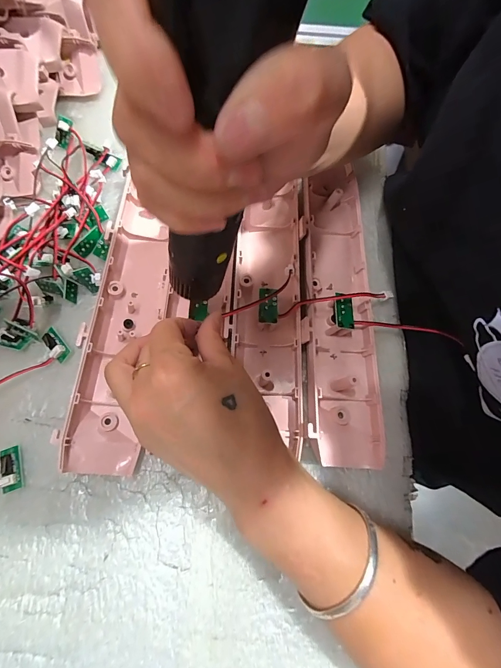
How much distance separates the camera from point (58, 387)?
250mm

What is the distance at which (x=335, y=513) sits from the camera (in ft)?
0.58

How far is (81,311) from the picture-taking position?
27.1cm

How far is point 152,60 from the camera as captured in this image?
7.9 cm

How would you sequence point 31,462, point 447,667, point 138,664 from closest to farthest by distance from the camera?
1. point 447,667
2. point 138,664
3. point 31,462

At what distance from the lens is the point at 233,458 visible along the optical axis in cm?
17.2

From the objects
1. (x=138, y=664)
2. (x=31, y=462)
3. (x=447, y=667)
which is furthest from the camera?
(x=31, y=462)

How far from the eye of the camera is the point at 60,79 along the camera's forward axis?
1.120 ft

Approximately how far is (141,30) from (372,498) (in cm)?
27.1

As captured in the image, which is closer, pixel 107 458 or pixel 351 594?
pixel 351 594

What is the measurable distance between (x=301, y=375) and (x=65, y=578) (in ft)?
0.67

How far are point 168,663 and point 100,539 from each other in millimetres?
81

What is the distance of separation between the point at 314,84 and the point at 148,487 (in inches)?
9.55

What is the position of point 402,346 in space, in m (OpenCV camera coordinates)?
(0.121, 0.009, 0.278)

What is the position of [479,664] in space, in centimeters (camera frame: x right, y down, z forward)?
(10.2, 14.7, 16.4)

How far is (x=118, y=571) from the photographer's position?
0.706 ft

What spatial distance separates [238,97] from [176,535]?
9.72 inches

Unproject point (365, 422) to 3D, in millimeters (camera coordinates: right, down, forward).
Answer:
(83, 64, 252)

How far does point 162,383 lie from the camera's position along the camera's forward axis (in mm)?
165

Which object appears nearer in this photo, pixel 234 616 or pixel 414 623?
pixel 414 623

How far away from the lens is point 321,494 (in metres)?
0.18

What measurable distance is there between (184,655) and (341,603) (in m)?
0.11

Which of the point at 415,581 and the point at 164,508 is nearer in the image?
the point at 415,581
